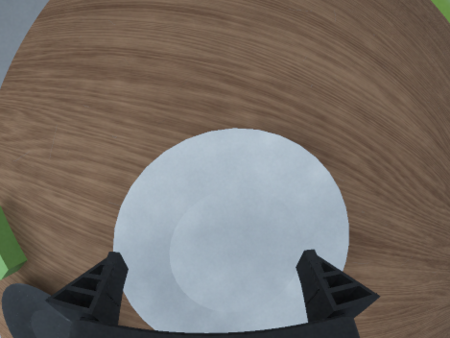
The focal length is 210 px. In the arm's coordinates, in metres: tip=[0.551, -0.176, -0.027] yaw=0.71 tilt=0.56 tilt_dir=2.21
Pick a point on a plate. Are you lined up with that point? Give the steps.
Plate: at (227, 232)
Spot straight below the gripper: (209, 243)
Gap right in the image ≈ 0.014 m
Gap up in the image ≈ 0.008 m
Image right, in the arm's axes = (cos(yaw), sin(yaw)) = (cos(0.71), sin(0.71)) = (0.758, 0.652)
Image up, in the arm's axes = (-sin(yaw), cos(yaw)) = (-0.652, 0.758)
Move = gap right × image right + gap up × image up = 0.014 × (0.758, 0.652) + 0.008 × (-0.652, 0.758) = (0.005, 0.015) m
New position = tip + move = (0.551, -0.176) + (0.005, 0.015) = (0.556, -0.161) m
Distance to move = √(0.005² + 0.015²) = 0.016 m
Lined up (within 0.02 m)? 0.016 < 0.02, so yes
